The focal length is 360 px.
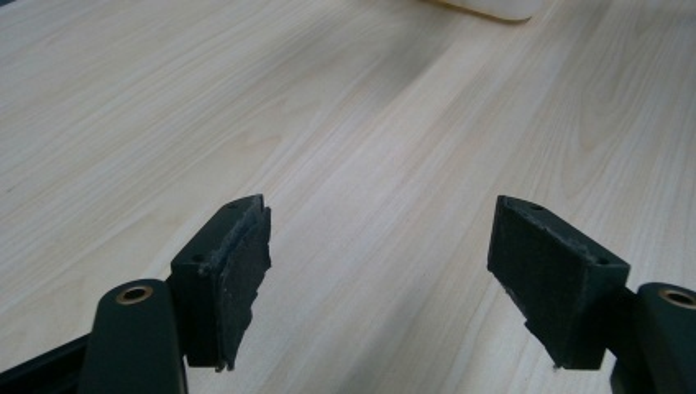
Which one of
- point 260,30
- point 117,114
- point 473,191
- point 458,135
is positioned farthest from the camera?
point 260,30

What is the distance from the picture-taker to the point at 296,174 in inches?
8.50

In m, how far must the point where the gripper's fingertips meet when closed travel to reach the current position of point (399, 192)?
0.095

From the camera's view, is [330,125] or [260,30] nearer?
[330,125]

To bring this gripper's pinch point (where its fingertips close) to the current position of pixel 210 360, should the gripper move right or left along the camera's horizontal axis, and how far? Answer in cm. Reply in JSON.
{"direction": "left", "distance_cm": 3.7}

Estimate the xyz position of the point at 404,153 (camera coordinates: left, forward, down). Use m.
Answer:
(-0.035, 0.224, -0.027)

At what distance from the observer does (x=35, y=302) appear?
0.572 ft

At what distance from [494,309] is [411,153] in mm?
103

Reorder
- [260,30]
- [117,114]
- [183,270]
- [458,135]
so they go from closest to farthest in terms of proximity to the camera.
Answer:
[183,270], [458,135], [117,114], [260,30]

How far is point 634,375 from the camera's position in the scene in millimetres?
64

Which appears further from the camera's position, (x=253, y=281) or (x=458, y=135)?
(x=458, y=135)

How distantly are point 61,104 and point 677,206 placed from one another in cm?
40.6

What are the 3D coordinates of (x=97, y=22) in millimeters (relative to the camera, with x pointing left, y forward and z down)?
(234, 330, -164)

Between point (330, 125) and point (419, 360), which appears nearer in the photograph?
point (419, 360)

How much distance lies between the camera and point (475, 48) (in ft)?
0.939

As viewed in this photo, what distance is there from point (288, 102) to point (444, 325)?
0.179m

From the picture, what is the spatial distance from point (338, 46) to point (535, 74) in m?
0.154

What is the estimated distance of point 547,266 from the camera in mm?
79

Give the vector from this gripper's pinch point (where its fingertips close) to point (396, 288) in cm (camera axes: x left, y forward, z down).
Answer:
(-1.4, 6.0, 3.7)

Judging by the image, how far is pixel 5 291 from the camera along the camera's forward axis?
0.178m

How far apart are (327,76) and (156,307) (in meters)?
0.237

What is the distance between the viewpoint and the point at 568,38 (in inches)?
11.45

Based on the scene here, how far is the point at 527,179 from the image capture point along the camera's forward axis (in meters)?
0.209

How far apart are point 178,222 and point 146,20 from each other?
240 mm

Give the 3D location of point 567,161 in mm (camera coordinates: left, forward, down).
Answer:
(-133, 216, -22)

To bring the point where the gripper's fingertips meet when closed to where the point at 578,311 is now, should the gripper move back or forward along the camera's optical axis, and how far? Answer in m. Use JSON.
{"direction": "back", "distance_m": 0.043}

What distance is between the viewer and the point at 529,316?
8.6 centimetres
